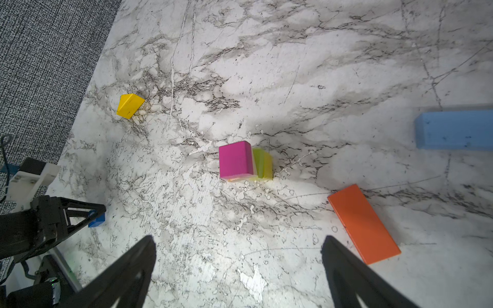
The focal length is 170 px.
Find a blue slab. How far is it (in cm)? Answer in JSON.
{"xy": [440, 133], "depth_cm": 14.7}
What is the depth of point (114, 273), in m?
0.067
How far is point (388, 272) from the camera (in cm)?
15.3
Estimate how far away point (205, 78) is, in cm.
30.8
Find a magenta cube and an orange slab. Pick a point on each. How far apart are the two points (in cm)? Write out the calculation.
Magenta cube: at (235, 153), depth ≈ 16.2 cm
Orange slab: at (375, 245), depth ≈ 15.0 cm
Gap across the image ≈ 14.4 cm
Depth gap = 16.2 - 15.0 = 1.2 cm
Total distance = √(gap across the image² + depth gap²) = √(14.4² + 1.2²) = 14.4 cm
